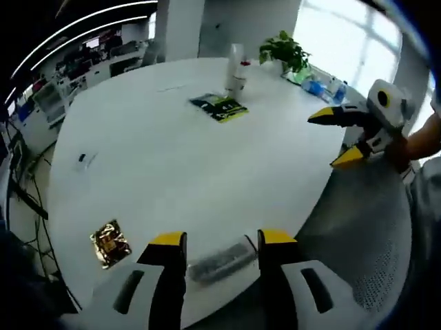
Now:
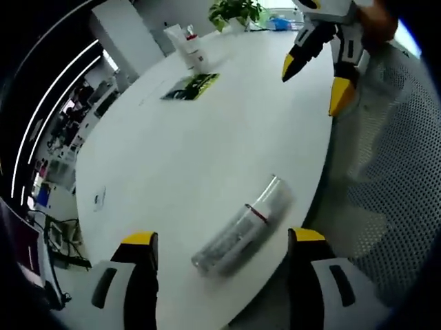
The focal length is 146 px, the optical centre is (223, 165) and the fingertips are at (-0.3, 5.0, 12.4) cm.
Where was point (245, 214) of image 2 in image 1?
[243, 242]
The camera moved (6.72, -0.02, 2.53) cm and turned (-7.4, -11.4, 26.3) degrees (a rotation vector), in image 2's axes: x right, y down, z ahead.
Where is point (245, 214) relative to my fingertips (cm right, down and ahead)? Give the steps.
Same point in image 1: (243, 242)
Lens distortion: too large to triangulate
Depth ≈ 12.7 cm
Right of the camera ≈ 2.0 cm
Down from the camera ≈ 4.5 cm
From the fingertips = (right, down, depth) - fingertips = (2.0, 4.5, 12.7) - (-0.3, 5.0, 12.4) = (2.3, -0.5, 0.3) cm
Would closing now pinch that exact spot? maybe
